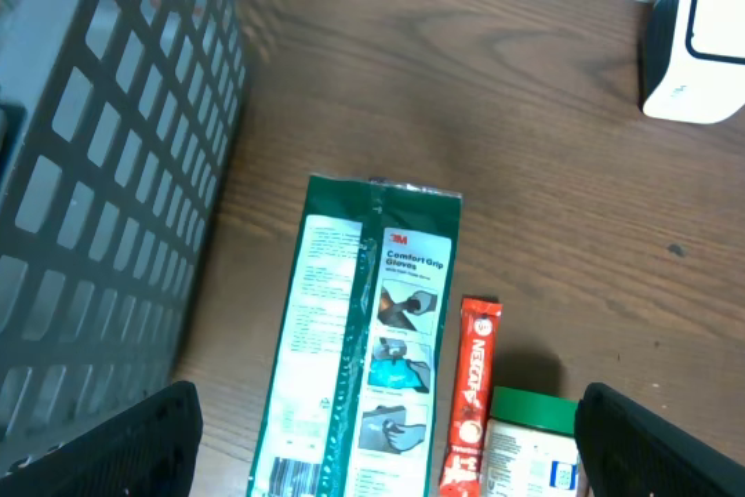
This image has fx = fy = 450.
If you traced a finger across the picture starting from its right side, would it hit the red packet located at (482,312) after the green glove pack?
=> No.
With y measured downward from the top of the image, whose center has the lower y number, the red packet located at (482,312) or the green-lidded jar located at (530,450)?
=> The red packet.
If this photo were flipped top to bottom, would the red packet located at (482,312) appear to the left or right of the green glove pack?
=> Right.
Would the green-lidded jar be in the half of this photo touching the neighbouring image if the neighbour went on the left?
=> No.
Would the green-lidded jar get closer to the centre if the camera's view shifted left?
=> No.
